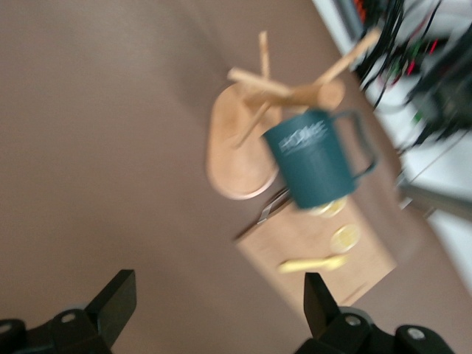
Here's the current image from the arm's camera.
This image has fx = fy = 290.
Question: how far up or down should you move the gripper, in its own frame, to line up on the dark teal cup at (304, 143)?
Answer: up: 0.088 meters

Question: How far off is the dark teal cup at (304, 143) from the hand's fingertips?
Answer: 0.176 meters

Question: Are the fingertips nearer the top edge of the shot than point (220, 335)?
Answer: yes

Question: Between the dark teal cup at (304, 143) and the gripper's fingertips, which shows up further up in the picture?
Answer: the dark teal cup at (304, 143)

